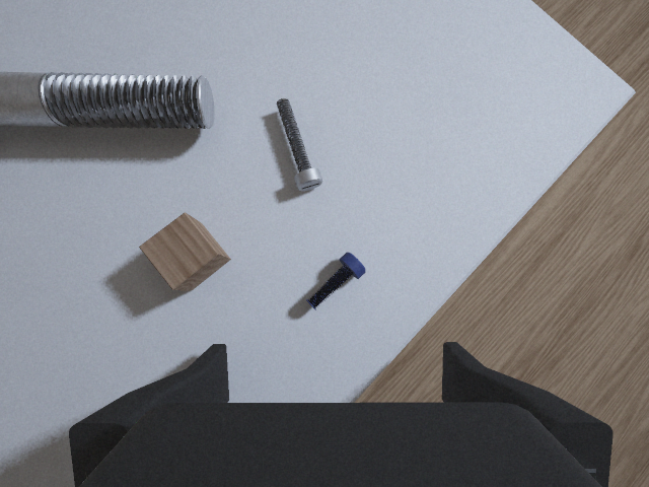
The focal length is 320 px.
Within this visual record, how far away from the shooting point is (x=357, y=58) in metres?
0.153

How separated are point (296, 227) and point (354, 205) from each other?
2.7 centimetres

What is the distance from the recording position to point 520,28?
0.160m

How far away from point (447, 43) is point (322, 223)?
0.109 metres

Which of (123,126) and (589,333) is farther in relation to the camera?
(589,333)

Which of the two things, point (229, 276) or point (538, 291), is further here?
point (538, 291)

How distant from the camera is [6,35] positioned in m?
0.145

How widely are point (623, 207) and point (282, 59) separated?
41.18 inches

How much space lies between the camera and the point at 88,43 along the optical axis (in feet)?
0.482

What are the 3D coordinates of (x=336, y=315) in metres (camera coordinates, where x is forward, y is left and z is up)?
(0.135, -0.005, -0.030)

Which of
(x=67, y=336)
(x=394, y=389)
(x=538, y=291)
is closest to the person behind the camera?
(x=67, y=336)

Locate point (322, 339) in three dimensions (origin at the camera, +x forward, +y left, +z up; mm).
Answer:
(133, 1, -40)

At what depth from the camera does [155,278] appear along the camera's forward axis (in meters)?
0.133

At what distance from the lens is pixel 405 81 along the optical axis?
0.152 metres

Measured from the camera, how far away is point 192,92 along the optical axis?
121mm

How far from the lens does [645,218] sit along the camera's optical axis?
83.2 cm

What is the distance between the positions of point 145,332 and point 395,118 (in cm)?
14.2

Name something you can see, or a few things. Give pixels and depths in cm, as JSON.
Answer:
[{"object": "bolt", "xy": [338, 278], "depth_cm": 12.9}, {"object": "block", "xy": [185, 253], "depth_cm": 11.5}]
